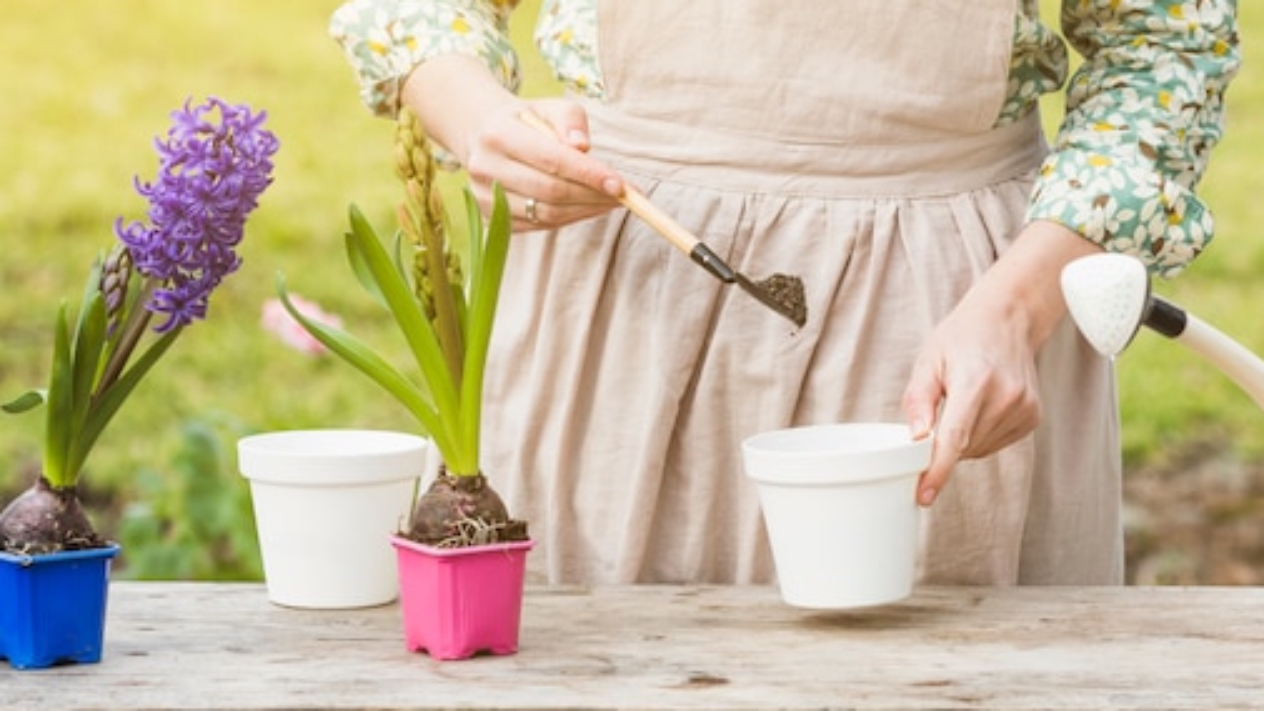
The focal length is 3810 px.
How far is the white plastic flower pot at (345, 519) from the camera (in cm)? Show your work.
Edge pixels: (237, 456), (430, 456)
Actual span: about 12.4 cm
Span in the image = 430 - 237 = 193 px
Depth = focal length * actual span / span in the image = 3810 * 12.4 / 193 = 244.8 cm
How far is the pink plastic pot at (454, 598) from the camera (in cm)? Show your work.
Edge pixels: (391, 544), (532, 544)
Actual span: about 8.6 cm
Span in the image = 532 - 391 = 141 px
Depth = focal length * actual span / span in the image = 3810 * 8.6 / 141 = 232.4 cm
